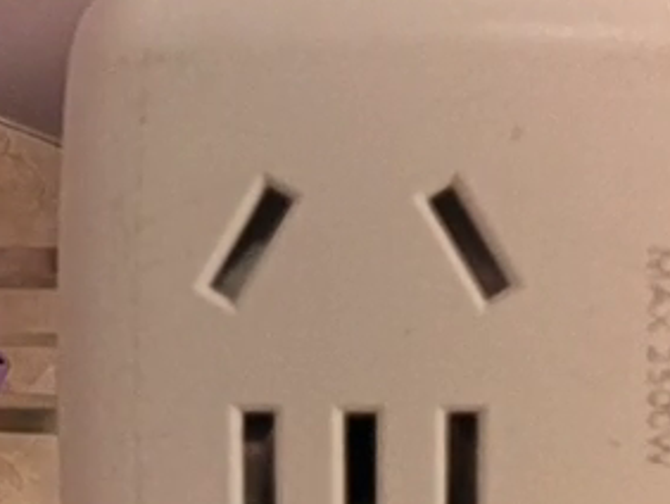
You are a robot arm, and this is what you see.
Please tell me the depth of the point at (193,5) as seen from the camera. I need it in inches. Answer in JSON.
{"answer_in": 2.1}
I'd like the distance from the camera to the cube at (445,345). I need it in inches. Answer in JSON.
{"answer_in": 2.1}
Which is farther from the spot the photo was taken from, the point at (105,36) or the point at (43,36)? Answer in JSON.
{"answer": "point at (43,36)"}
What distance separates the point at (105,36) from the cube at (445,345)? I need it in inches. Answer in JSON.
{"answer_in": 1.2}
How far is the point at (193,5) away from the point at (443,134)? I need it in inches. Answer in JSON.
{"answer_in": 0.7}
